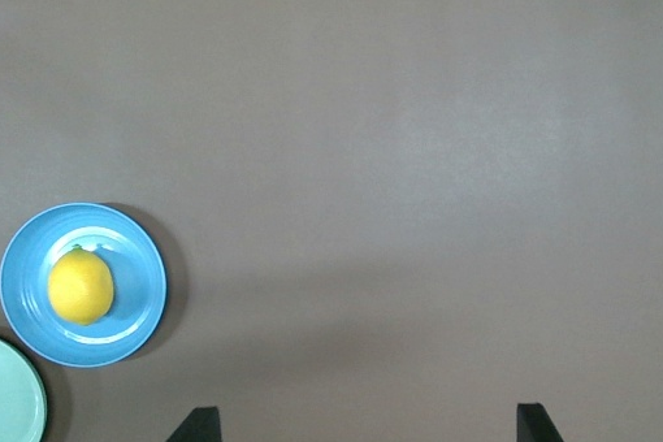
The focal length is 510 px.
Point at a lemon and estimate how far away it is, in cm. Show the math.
Position in the image: (81, 286)
Opposite edges: (81, 250), (81, 324)
Size in the image = 324 - 250 = 74 px
Actual size: about 8.5 cm
Depth = focal length * actual size / size in the image = 510 * 8.5 / 74 = 58.6 cm
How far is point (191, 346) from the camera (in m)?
0.623
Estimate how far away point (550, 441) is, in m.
0.124
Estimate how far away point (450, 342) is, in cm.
62.2
